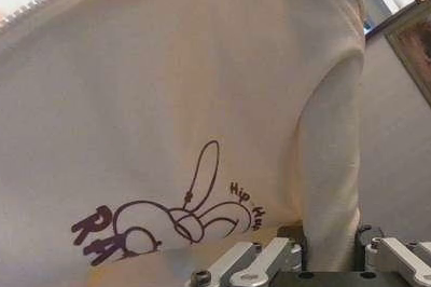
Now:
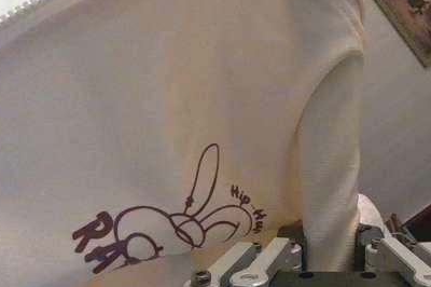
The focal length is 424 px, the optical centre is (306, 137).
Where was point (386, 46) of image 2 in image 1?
[400, 93]
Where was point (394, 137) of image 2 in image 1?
[402, 183]
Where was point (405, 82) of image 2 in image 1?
[417, 129]
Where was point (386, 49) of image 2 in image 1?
[400, 95]
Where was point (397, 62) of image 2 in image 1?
[410, 109]
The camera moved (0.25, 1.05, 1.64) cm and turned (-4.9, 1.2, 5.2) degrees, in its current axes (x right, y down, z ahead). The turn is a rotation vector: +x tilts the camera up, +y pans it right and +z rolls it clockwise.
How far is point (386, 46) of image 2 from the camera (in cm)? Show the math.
Match in image 1: (400, 93)
Lens distortion: small
Without the rotation = (400, 93) rotated by (4.9, -1.2, -5.2) degrees = (386, 48)
Shift in y = 48 - 46 = 2 px, too small to triangulate
Depth by eye: about 347.2 cm
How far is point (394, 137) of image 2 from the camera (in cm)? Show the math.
Match in image 1: (402, 183)
Lens distortion: small
Without the rotation = (402, 183) rotated by (4.9, -1.2, -5.2) degrees = (394, 138)
Shift in y = 138 - 137 = 1 px, too small to triangulate
Depth by eye: about 361.2 cm
